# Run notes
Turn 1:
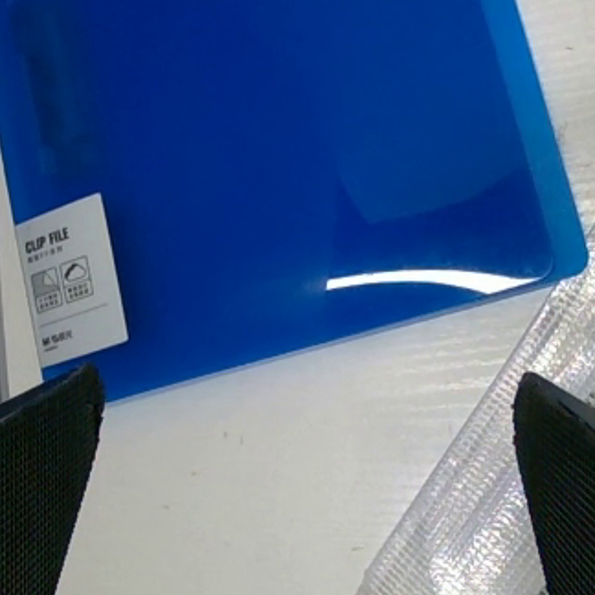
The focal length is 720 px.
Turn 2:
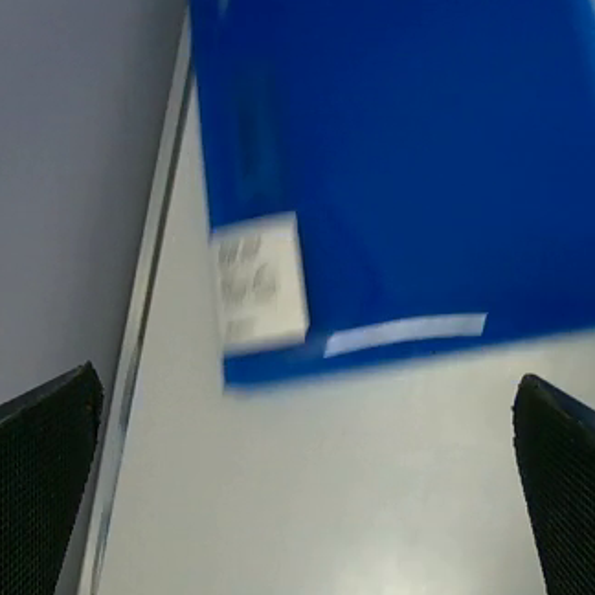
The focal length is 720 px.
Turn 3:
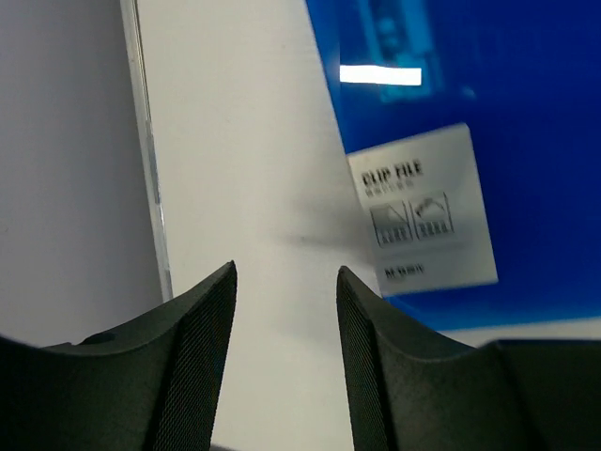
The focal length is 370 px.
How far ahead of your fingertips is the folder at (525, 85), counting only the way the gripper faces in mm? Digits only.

57

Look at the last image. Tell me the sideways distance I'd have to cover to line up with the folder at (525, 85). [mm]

right by 96

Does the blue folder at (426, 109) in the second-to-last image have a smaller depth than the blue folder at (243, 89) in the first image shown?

nope

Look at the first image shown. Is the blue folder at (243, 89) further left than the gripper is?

yep

